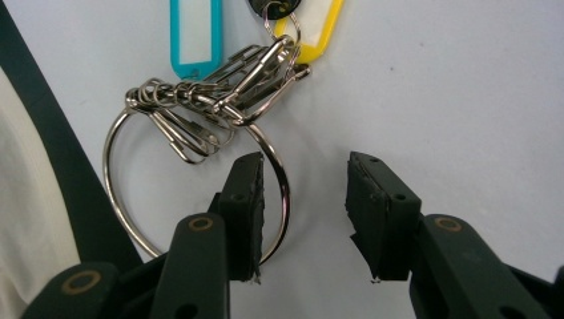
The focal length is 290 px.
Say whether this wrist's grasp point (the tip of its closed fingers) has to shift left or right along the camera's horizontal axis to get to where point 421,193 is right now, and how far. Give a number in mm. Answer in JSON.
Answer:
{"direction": "right", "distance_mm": 48}

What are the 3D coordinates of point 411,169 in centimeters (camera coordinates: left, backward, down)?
(-5.2, -11.6, 0.4)

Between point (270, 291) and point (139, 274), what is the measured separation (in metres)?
0.09

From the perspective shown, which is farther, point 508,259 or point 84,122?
point 84,122

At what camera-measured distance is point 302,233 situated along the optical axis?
12.9cm

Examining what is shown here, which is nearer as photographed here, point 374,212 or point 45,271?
point 374,212

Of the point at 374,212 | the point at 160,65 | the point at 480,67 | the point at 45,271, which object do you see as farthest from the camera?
the point at 45,271

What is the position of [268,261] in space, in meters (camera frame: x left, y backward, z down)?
(0.006, -0.134, 0.047)

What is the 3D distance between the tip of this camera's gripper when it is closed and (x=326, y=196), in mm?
18

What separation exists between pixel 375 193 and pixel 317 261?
0.07 metres

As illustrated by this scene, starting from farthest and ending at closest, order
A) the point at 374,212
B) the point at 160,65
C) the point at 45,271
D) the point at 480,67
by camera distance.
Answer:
the point at 45,271
the point at 160,65
the point at 480,67
the point at 374,212

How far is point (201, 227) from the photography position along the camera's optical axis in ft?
0.22

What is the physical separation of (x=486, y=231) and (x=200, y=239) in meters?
0.11

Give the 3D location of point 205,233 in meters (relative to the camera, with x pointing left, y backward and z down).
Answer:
(0.017, -0.065, 0.017)

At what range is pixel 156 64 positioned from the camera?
0.417 feet

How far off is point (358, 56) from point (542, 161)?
0.260 ft

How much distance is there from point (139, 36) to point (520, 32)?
0.491 feet

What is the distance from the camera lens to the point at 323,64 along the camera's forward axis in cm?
11.5

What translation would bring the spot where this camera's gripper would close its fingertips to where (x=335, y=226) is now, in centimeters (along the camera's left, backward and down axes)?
(-1.5, -1.3, 2.3)

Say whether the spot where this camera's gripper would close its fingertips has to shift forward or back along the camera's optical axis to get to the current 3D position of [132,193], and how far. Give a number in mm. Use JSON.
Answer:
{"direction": "forward", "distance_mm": 28}

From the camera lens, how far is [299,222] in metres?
0.13

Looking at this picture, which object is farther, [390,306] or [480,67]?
[390,306]

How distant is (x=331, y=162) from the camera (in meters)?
0.12

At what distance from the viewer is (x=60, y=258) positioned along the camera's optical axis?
239 millimetres

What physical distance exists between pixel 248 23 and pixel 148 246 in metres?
0.11

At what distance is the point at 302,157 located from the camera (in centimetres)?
12.3

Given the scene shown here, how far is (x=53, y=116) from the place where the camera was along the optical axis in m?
0.22
